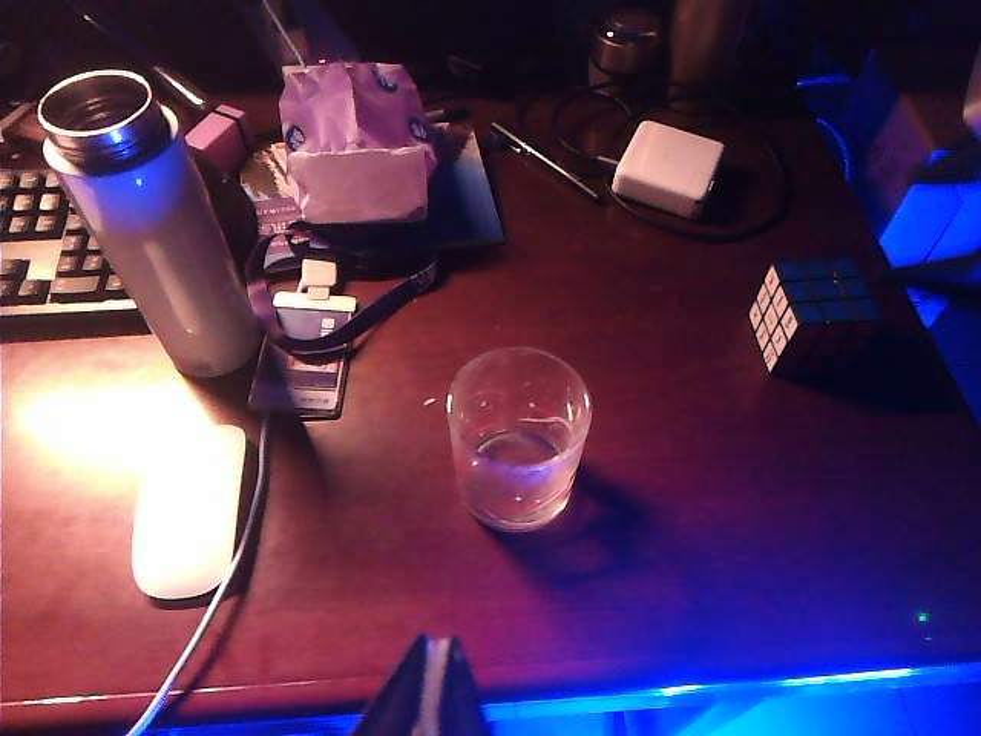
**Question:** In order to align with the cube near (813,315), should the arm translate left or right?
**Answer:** right

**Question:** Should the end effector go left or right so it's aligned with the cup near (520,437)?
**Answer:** right

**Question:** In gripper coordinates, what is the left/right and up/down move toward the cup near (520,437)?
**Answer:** 0.017 metres to the right; 0.182 metres down

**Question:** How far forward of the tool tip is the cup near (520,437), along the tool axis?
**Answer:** about 0.315 metres

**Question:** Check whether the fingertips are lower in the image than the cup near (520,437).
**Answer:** yes

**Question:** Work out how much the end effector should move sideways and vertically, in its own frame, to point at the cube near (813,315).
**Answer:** 0.210 metres to the right; 0.113 metres down

